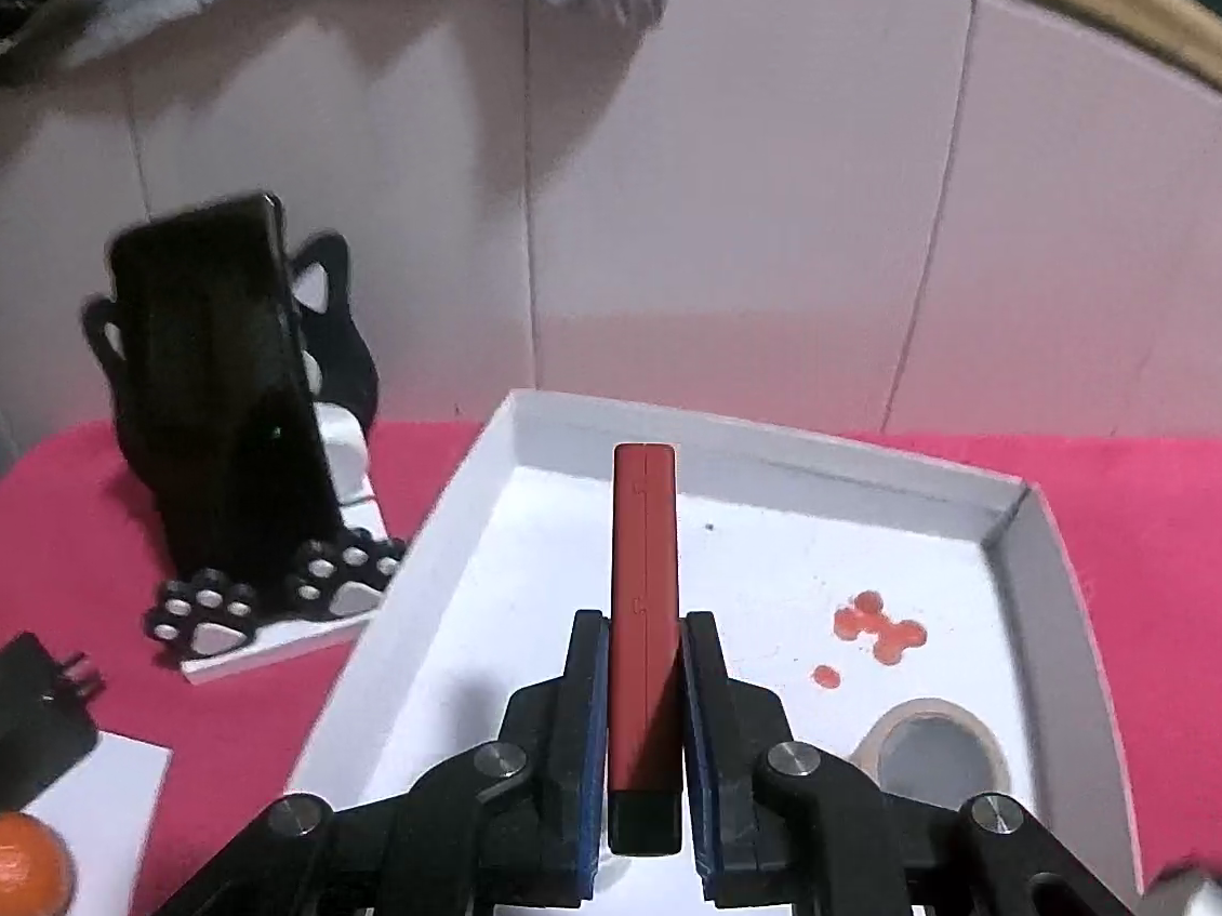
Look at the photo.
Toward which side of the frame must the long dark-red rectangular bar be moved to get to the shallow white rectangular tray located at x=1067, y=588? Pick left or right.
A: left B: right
B

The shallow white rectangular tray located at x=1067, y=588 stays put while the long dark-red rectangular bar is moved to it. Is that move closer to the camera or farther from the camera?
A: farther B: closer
A

